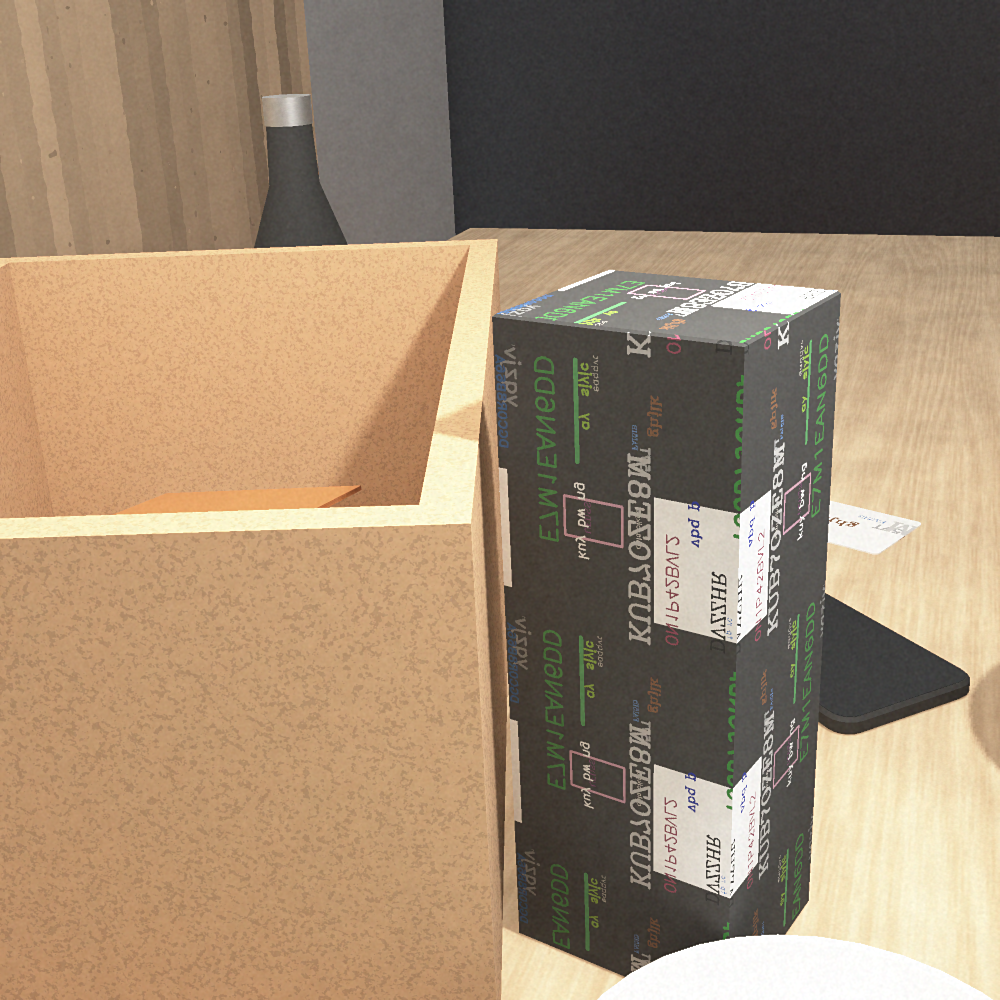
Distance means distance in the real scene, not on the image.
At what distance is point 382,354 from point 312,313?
4.1cm

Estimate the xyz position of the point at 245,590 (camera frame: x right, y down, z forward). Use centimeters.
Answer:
(-6.3, 2.2, 32.8)

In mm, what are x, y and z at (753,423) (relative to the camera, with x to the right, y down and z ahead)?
(64, -19, 333)

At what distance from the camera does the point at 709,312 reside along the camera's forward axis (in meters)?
0.351

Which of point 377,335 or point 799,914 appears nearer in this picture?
point 799,914

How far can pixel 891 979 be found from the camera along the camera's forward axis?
373 millimetres

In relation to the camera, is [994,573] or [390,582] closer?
[390,582]

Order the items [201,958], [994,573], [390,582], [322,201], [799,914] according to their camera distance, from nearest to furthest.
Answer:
[390,582], [201,958], [799,914], [994,573], [322,201]

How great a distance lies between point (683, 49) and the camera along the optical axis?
10.185 feet

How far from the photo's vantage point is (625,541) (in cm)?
35.9

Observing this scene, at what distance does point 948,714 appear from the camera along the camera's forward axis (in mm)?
552

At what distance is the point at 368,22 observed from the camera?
3.447 m

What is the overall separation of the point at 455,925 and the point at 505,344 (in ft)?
0.525

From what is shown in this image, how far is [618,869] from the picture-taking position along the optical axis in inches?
15.77

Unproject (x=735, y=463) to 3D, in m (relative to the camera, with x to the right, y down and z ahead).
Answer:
(0.059, -0.009, 0.332)

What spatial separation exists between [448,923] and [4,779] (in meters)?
0.125

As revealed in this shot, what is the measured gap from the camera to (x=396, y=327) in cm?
67.8

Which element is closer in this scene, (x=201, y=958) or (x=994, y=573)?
(x=201, y=958)

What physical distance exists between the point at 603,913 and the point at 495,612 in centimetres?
11.1

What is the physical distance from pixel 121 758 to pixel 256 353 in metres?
0.368

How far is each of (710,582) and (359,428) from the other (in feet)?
1.241

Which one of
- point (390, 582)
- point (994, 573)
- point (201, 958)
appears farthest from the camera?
point (994, 573)

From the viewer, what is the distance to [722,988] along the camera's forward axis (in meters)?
0.379
